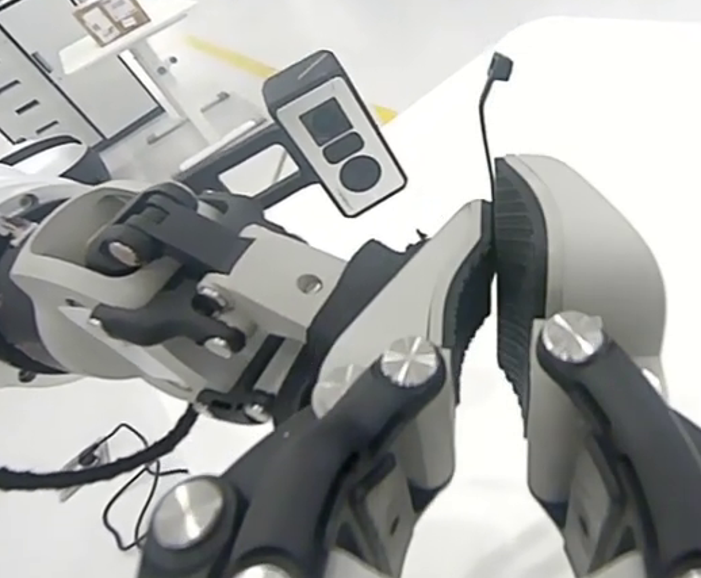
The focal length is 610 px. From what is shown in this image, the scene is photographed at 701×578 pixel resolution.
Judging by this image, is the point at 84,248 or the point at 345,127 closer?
the point at 84,248

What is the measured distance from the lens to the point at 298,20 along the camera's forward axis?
12.594 ft

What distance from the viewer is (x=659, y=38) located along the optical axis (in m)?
0.529

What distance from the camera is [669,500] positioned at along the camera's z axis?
0.213ft

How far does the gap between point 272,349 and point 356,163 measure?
0.106m

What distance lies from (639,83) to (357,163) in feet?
1.235

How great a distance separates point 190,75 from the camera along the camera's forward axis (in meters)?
3.998

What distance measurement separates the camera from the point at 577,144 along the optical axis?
486 millimetres

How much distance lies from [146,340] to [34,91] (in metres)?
3.656

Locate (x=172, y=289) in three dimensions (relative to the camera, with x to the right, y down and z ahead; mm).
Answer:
(-44, -2, 177)

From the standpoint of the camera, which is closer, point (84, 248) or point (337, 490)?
point (337, 490)

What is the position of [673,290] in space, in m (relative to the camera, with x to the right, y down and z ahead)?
(0.198, 0.002, 0.342)

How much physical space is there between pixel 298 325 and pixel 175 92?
2947mm

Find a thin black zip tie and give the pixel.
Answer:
[500, 67]

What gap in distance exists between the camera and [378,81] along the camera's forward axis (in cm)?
262.0

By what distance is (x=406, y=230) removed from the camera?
53.2 cm

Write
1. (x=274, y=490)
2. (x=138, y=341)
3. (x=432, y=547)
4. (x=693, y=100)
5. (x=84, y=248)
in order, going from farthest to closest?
(x=693, y=100), (x=432, y=547), (x=84, y=248), (x=138, y=341), (x=274, y=490)

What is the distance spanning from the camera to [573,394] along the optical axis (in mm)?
82
